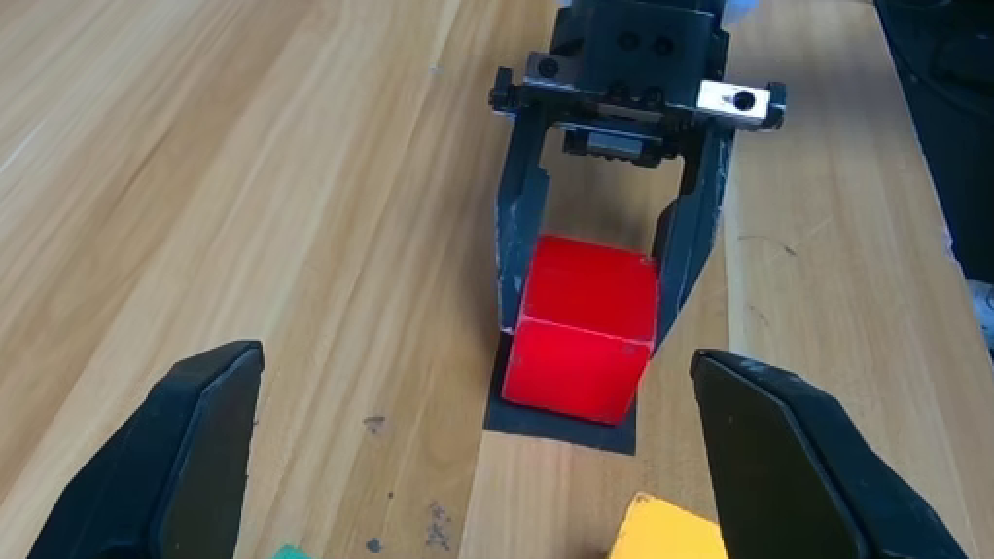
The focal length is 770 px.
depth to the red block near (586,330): 22.7 centimetres
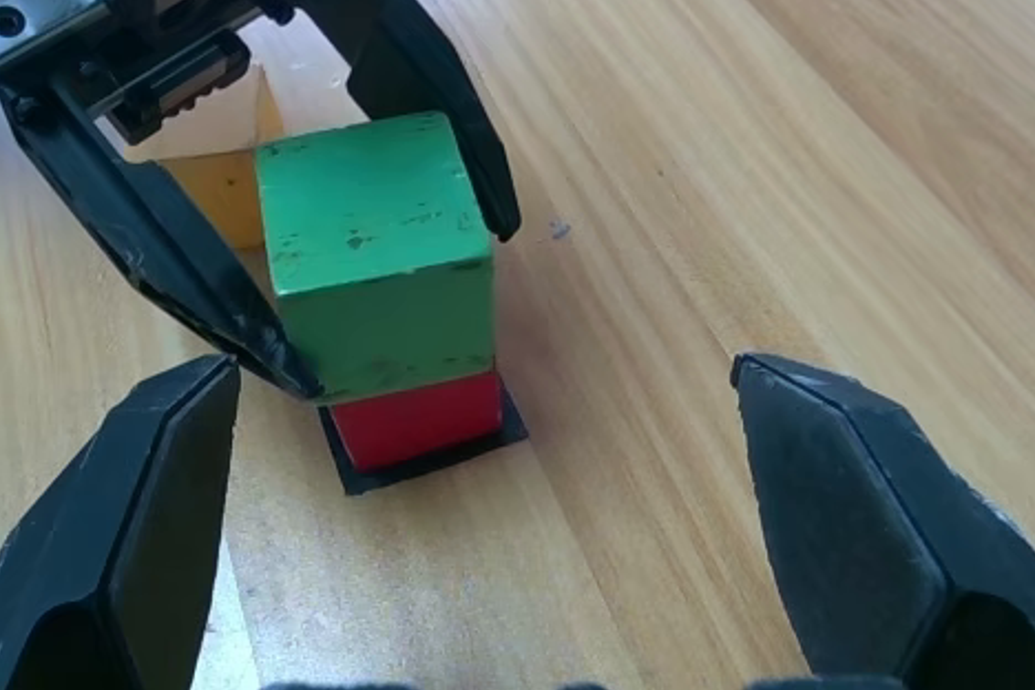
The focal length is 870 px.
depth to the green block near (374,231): 16.6 centimetres
